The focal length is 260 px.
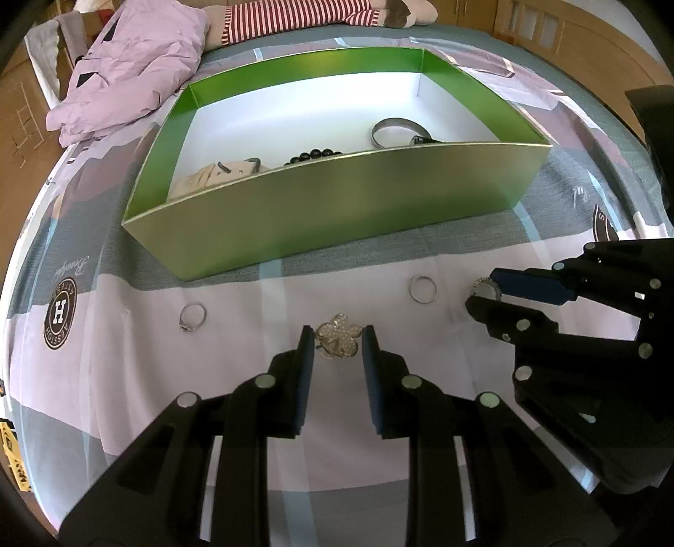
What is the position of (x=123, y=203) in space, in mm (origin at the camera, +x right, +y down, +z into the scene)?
(-214, -64, 187)

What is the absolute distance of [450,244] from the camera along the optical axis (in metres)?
0.166

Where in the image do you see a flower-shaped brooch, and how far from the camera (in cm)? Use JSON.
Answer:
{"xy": [339, 339], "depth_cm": 11.8}

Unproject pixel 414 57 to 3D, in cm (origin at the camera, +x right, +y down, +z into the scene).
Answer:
(9.0, -24.5, 21.6)

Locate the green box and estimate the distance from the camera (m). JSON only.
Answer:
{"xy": [337, 206], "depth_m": 0.135}

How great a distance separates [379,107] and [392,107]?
0.016 metres

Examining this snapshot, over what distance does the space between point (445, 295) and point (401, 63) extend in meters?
0.264

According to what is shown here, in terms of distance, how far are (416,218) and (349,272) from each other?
0.056m

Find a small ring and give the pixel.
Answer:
(193, 317)

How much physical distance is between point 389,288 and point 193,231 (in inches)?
4.58

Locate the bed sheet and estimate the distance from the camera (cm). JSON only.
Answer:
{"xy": [127, 379], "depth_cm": 11.5}

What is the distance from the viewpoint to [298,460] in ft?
0.355

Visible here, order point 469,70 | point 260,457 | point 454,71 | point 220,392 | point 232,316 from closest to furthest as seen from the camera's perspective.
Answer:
point 260,457, point 220,392, point 232,316, point 454,71, point 469,70

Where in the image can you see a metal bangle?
(398,131)

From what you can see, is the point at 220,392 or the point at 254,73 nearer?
the point at 220,392

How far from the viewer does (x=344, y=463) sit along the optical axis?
0.107 m

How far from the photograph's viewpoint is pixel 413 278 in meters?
0.155

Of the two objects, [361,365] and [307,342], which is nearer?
[307,342]

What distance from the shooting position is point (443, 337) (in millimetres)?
138

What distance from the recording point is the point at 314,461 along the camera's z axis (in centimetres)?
10.8

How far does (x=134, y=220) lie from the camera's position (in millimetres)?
99

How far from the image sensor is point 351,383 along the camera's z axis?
0.129m
